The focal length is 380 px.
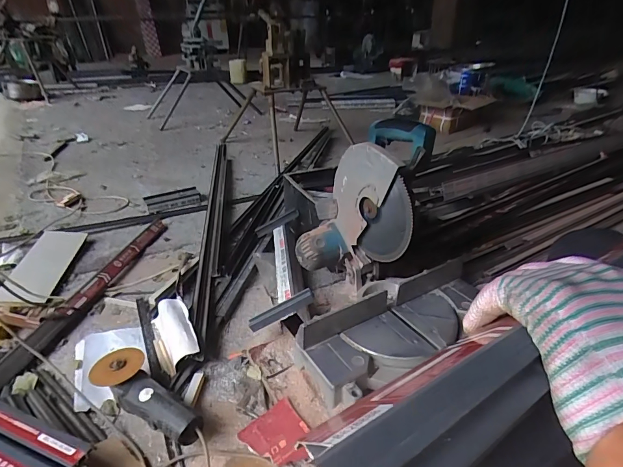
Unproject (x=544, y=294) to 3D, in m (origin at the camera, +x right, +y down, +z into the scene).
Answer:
(0.122, 0.032, 0.199)

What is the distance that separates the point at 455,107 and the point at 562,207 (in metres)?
1.286

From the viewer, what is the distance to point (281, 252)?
1.132m

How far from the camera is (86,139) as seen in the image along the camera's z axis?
2.367m

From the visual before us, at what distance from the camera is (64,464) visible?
0.574 meters

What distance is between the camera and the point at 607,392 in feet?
0.564

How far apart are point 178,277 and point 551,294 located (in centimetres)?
104.9

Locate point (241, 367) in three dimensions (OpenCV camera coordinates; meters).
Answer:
(-0.157, 0.305, 0.856)

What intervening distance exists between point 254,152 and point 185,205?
791 millimetres

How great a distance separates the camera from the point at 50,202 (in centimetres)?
156.2

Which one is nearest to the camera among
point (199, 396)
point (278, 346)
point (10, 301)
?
point (199, 396)

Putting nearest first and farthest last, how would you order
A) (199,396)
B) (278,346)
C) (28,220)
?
(199,396) → (278,346) → (28,220)

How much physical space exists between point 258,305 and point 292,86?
1372 mm

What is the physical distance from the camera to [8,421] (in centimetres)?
62.1

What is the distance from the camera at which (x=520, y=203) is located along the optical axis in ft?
4.506

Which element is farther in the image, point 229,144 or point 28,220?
point 229,144

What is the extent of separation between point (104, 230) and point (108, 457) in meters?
0.900

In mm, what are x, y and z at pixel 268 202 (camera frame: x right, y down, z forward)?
(-177, -129, 1559)

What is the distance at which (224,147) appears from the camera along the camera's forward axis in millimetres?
2298

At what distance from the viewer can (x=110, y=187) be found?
1.734 m

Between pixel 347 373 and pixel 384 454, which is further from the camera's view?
pixel 347 373

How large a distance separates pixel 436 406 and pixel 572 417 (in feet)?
0.256
